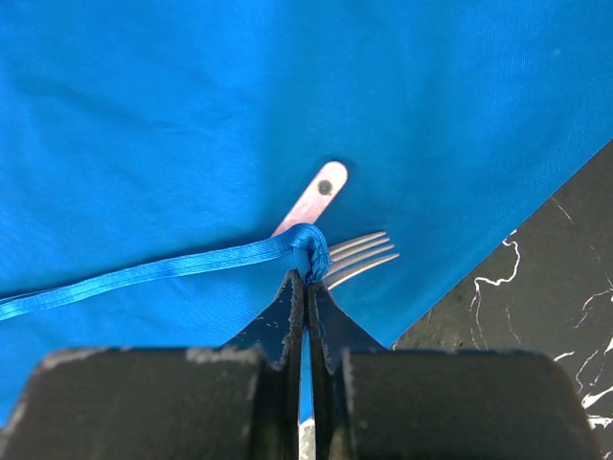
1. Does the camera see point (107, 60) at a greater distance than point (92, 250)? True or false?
false
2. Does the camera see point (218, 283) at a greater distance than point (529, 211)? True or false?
true
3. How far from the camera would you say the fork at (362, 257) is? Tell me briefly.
It's 171 mm away.
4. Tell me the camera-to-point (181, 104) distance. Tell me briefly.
Estimated at 164 mm.
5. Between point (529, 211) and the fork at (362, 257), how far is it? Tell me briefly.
roughly 72 mm
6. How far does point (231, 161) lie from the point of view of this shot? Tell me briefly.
169 mm, roughly.
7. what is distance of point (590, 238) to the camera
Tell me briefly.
165 mm or so.
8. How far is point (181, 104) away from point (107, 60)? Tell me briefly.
About 37 mm apart.
